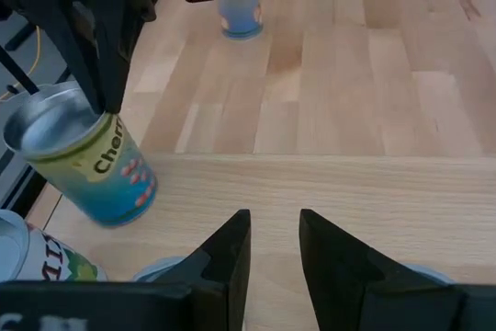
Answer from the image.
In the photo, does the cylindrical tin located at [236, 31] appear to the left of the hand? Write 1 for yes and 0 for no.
1
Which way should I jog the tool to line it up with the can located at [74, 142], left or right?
left
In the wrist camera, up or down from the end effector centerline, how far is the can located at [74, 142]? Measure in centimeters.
1.0 centimeters up
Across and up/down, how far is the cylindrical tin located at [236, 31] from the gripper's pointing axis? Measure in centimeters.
2.7 centimeters left, 9.8 centimeters up
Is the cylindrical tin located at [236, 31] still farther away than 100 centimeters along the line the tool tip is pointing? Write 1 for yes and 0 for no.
0
